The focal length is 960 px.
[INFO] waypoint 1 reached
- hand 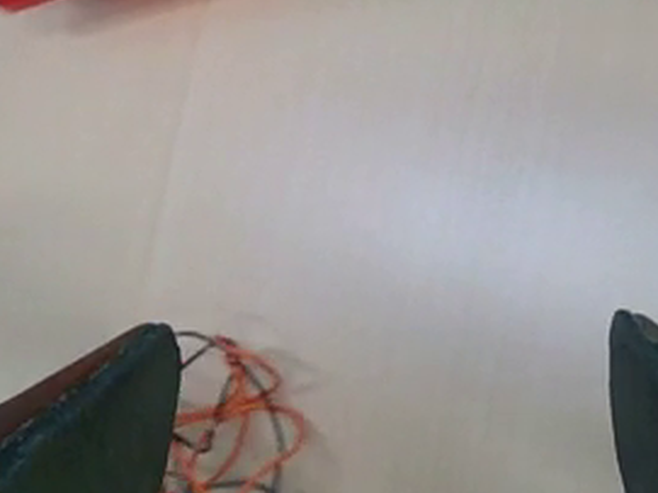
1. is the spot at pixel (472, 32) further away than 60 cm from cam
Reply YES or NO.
NO.
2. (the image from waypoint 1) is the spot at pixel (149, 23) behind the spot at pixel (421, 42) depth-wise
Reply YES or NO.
YES.
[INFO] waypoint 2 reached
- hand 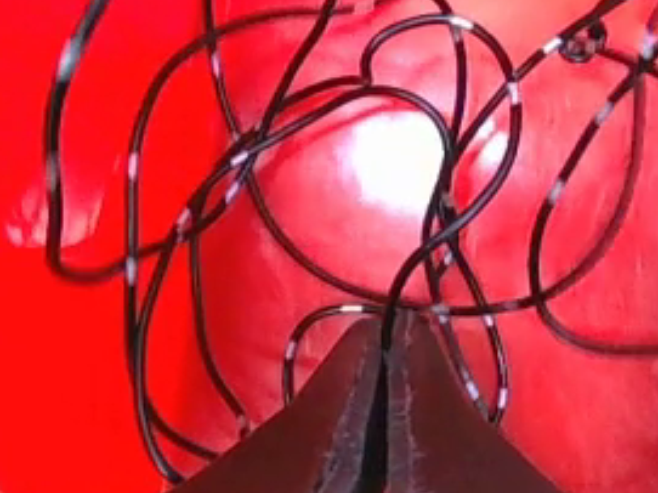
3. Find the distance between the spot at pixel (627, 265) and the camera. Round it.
About 16 cm.
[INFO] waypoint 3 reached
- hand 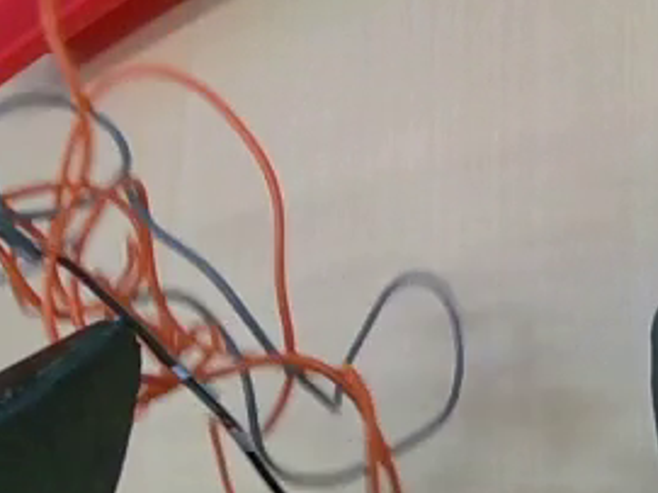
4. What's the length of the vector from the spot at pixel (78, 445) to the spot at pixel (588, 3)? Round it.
About 18 cm.
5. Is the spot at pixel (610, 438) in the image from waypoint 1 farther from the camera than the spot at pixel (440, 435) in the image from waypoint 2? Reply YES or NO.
YES.
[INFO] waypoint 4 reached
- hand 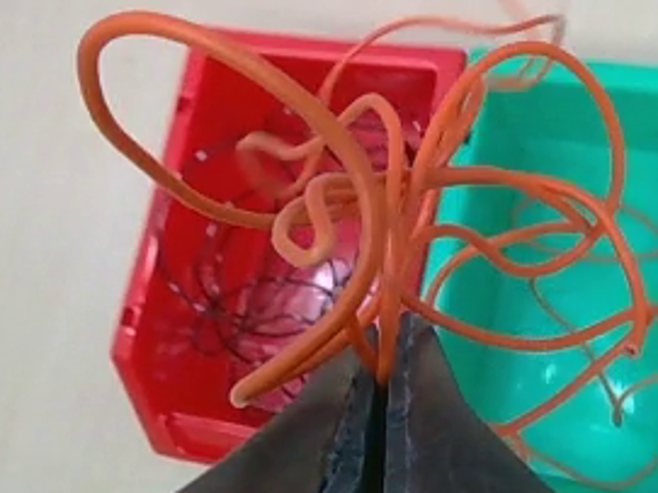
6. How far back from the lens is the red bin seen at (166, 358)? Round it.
About 40 cm.
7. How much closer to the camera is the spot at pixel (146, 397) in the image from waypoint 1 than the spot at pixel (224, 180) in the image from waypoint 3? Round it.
20 cm.
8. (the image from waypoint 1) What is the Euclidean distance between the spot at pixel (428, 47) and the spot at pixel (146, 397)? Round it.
About 19 cm.
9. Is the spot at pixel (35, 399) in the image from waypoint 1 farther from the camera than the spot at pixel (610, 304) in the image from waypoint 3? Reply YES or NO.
NO.
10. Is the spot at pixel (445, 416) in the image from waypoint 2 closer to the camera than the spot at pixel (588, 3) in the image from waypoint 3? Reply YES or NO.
YES.
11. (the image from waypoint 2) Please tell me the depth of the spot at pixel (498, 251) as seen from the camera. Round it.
About 16 cm.
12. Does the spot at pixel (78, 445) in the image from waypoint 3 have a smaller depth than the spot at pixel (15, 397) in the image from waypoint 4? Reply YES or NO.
YES.
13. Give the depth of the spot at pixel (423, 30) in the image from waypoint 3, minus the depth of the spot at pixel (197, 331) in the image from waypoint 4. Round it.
-13 cm.
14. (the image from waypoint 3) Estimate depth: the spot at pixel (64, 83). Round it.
About 42 cm.
